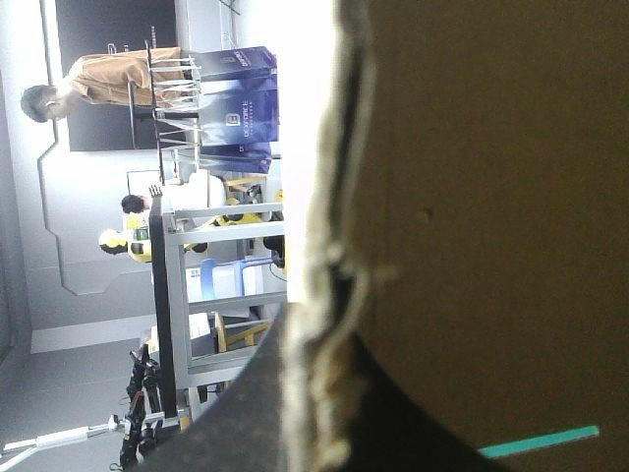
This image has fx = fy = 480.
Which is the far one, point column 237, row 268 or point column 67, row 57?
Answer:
Point column 67, row 57
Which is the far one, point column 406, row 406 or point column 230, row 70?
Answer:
Point column 230, row 70
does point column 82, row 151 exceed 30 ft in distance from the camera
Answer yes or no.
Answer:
No
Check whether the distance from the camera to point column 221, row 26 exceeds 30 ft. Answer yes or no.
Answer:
No
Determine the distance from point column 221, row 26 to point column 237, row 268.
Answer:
8.3 ft
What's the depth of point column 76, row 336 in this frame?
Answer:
14.3 ft
